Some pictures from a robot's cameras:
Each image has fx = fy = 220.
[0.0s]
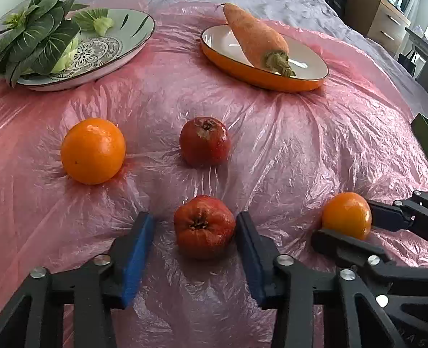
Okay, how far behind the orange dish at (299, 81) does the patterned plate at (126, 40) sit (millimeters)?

32 mm.

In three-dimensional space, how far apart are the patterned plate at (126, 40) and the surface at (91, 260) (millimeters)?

271 mm.

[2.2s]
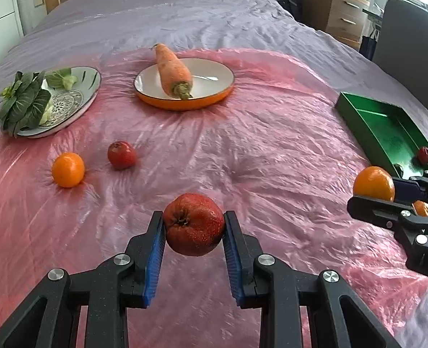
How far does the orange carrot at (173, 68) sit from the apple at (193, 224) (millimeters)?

276 mm.

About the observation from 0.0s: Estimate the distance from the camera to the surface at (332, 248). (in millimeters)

113 mm.

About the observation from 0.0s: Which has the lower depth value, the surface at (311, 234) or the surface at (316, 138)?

The surface at (311, 234).

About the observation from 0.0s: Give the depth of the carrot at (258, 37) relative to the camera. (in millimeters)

202 mm.

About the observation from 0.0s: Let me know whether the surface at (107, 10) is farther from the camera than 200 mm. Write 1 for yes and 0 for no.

1

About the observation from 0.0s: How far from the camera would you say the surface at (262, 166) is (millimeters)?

147 mm.

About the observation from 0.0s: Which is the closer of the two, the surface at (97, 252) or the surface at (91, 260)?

The surface at (91, 260).

